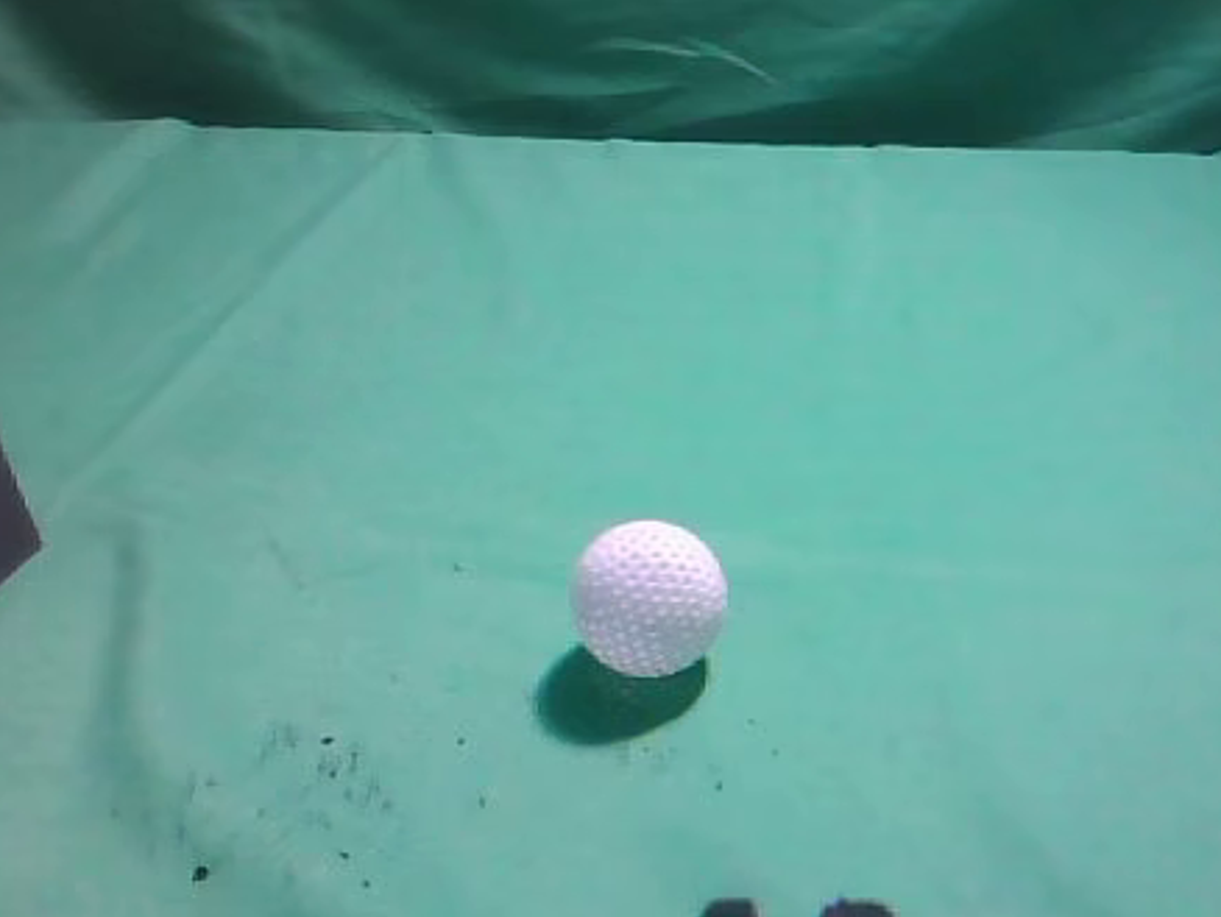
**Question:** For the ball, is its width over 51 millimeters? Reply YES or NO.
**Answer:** NO

